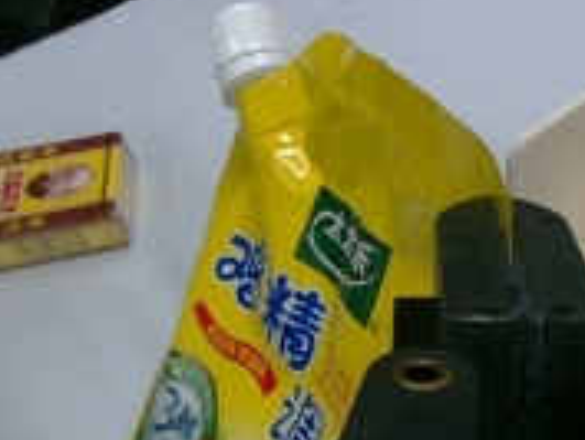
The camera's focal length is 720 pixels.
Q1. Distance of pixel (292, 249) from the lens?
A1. about 0.175 meters

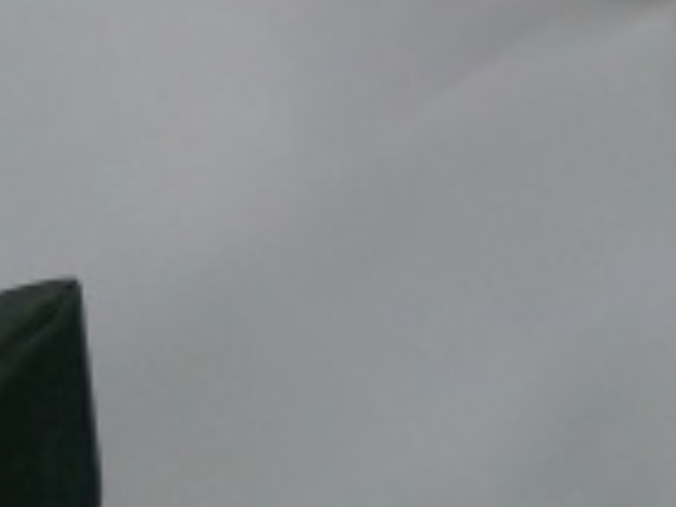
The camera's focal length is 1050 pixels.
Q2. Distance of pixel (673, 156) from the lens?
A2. about 0.214 meters

